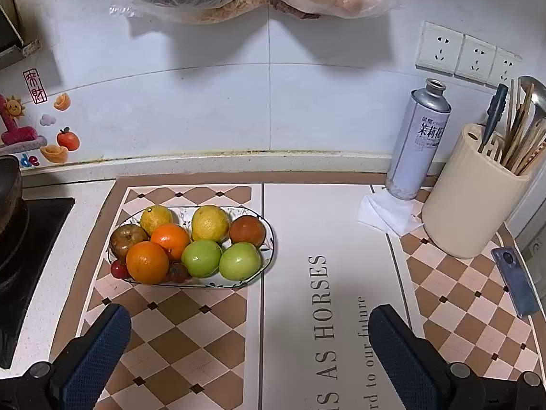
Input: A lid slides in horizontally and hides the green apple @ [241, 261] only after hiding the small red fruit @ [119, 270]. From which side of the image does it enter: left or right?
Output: Left
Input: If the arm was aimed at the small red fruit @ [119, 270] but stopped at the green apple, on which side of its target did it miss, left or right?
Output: Right
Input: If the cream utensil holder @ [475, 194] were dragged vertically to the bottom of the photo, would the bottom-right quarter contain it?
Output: Yes
